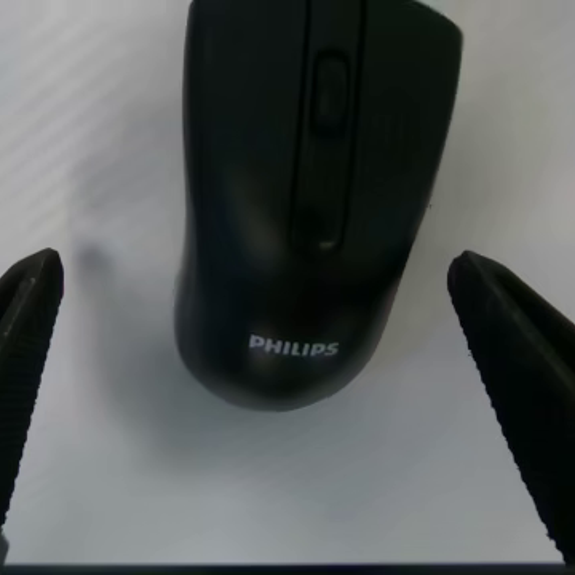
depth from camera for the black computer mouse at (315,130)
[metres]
Somewhere near 0.101 m.
